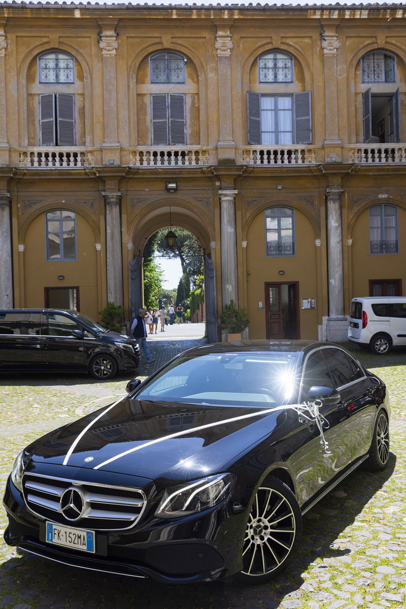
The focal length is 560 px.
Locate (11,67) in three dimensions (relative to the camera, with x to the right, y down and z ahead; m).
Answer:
(-6.85, -8.48, 19.91)

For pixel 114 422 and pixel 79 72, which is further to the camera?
pixel 79 72

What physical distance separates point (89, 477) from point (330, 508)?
2501mm

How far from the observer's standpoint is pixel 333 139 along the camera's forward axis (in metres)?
20.4

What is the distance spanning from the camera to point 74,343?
43.6 ft

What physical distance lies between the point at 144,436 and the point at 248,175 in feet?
58.2

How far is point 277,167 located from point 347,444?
654 inches

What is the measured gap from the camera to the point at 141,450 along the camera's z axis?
137 inches

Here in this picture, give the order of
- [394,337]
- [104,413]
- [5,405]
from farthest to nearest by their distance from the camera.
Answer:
1. [394,337]
2. [5,405]
3. [104,413]

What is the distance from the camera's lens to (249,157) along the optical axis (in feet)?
67.1

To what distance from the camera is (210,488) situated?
10.3ft

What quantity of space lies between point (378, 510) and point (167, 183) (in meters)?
16.9

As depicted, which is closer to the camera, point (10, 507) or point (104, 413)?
point (10, 507)

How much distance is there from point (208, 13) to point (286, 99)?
13.6 feet

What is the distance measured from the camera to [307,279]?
68.6ft

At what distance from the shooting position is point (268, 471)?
354 cm

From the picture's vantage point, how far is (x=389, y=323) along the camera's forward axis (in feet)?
55.4

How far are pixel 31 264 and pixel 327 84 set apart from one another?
12.8m

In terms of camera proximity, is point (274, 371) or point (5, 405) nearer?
point (274, 371)

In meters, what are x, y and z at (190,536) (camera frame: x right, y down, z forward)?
(-0.07, 1.27, 3.03)

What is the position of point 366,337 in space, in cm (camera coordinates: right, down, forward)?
(500, 101, 1695)

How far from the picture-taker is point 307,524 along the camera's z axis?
4.51 m

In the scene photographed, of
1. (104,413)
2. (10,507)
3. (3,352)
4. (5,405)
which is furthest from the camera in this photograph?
(3,352)
